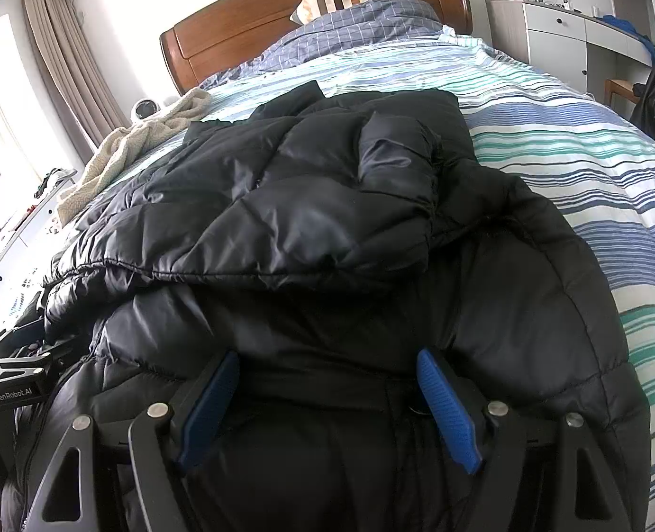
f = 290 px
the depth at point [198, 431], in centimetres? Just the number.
6.5
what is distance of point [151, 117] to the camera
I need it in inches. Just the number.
27.8
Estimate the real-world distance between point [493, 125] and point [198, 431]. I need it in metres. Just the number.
0.319
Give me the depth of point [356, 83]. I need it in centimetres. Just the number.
49.3
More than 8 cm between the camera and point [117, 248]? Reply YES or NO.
YES
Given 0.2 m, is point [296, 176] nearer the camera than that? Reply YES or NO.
YES
